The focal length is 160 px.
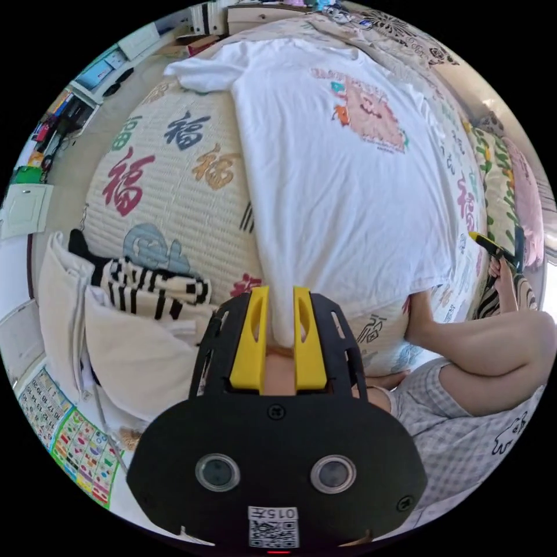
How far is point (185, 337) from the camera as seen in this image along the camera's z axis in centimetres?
19.0

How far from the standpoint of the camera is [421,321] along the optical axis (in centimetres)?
33.0

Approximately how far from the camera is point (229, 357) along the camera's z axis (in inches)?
2.72

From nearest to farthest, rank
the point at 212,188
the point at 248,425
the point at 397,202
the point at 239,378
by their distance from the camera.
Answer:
1. the point at 248,425
2. the point at 239,378
3. the point at 212,188
4. the point at 397,202

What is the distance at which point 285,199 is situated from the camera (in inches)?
8.51

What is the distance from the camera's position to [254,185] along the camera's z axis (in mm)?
203

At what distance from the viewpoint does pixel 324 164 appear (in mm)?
210

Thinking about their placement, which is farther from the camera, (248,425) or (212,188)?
(212,188)

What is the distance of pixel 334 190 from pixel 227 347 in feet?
0.849

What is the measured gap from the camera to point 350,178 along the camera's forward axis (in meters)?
0.223

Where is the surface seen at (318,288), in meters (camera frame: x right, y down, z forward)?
(0.061, 0.008, 0.265)

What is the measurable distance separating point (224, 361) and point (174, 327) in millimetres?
162

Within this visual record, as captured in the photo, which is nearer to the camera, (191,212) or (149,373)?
(149,373)

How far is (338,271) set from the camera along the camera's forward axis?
26.2cm

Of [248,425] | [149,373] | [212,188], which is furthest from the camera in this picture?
[212,188]

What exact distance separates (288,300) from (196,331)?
144mm

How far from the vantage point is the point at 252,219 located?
0.218 metres

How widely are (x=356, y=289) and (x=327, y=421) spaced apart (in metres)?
0.269

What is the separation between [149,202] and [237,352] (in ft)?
0.893

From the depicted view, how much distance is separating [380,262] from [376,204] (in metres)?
0.108

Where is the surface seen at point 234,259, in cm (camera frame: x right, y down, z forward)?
(-7.0, -3.6, 23.2)

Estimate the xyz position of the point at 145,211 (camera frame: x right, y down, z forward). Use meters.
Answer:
(-0.218, -0.115, 0.189)

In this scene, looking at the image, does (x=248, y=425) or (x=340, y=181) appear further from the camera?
(x=340, y=181)
